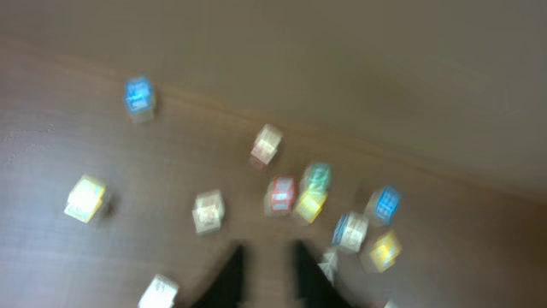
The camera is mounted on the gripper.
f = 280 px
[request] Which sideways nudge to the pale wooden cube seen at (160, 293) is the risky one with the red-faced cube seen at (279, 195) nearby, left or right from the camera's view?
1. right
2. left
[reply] 1. right
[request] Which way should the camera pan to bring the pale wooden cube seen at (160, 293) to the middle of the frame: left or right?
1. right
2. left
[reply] 2. left
